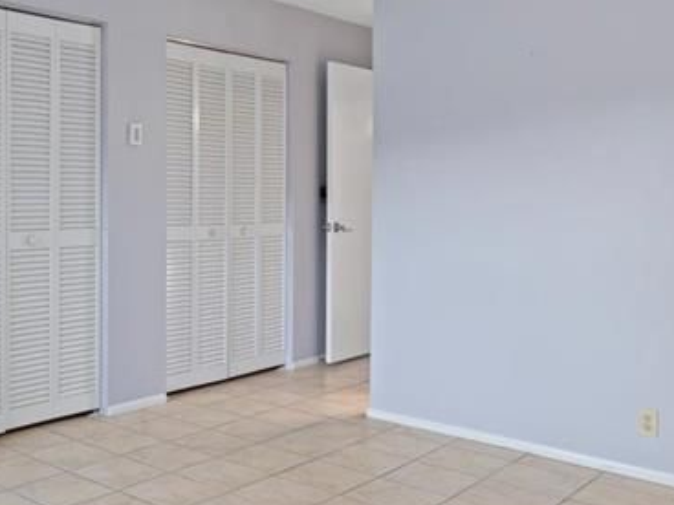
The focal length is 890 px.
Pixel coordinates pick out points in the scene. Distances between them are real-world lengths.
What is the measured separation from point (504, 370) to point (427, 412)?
0.47 metres

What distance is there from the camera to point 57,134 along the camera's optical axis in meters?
4.27

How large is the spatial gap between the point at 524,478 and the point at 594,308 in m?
0.81

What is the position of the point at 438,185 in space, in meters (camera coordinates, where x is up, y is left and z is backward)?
(0.34, -0.46, -4.71)

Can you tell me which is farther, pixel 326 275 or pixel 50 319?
pixel 326 275

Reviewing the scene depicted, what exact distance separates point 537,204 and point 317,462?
1557 millimetres

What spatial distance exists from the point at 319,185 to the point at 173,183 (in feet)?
4.89

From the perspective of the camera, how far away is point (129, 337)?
15.5 ft

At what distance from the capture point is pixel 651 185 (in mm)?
4193

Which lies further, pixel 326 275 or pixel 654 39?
pixel 326 275

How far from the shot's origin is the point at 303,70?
19.9ft

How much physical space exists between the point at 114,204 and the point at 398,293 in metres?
1.55

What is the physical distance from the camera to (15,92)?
4.03 m

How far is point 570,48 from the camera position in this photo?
434 centimetres

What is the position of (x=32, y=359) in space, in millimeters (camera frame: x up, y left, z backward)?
(-537, 1500, -4207)

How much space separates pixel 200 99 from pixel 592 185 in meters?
2.17

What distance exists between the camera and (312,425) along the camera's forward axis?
4.72 m

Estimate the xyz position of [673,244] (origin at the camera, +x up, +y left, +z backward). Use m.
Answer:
(0.05, -1.32, -4.16)

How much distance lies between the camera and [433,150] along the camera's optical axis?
471 centimetres

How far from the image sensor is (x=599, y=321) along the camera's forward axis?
4.33m
